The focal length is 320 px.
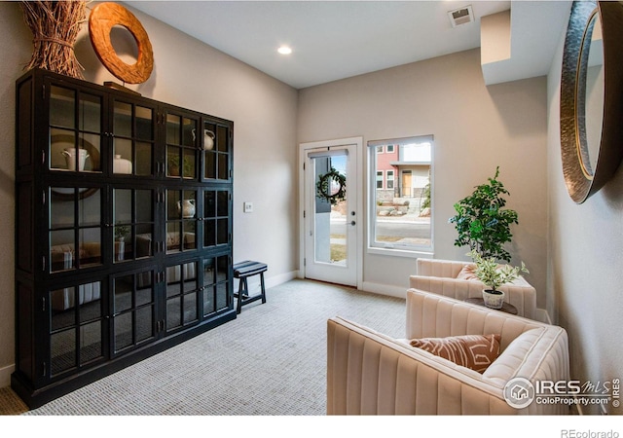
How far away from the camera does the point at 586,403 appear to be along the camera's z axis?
5.02 feet

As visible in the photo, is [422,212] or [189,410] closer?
[189,410]

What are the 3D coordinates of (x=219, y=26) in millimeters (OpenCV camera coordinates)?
(-931, -1946, 3193)

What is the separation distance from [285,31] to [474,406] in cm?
350

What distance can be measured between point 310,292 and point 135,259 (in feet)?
7.85

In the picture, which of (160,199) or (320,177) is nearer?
(160,199)

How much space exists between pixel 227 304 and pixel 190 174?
1377 mm

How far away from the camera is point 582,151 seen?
152 cm

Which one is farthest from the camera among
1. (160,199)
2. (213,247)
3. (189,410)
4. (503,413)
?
(213,247)

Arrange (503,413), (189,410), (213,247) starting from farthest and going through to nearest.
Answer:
(213,247) → (189,410) → (503,413)

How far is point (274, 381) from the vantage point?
2227 millimetres

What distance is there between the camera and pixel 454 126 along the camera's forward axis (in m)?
3.74

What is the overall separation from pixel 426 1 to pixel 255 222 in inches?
119

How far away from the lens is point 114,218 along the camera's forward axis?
2.32m

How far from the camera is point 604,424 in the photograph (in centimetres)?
101

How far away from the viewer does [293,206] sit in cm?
499

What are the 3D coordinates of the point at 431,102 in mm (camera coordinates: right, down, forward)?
(1475, -1427, 3871)

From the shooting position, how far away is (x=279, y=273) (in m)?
4.73

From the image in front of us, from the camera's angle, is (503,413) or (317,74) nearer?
(503,413)

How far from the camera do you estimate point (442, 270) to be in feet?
9.62

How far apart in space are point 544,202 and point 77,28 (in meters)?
4.42

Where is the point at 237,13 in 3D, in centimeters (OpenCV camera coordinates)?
(-70, -193, 295)

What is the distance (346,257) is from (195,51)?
3.22 m
